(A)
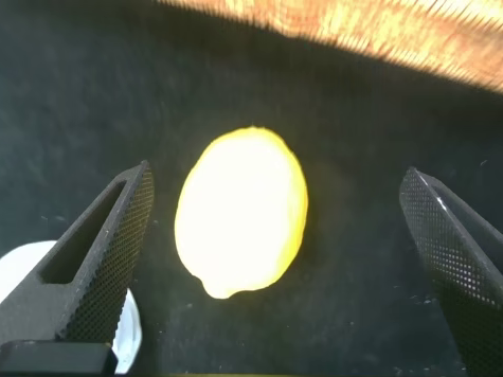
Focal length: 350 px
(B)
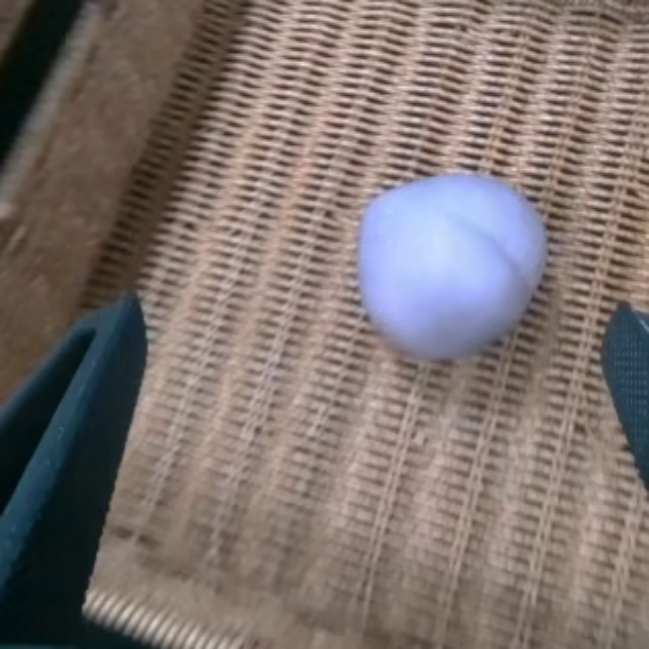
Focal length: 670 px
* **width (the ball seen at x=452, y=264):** 0.064 metres
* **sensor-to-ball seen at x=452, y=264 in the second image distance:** 0.220 metres
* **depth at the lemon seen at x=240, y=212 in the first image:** 0.164 metres
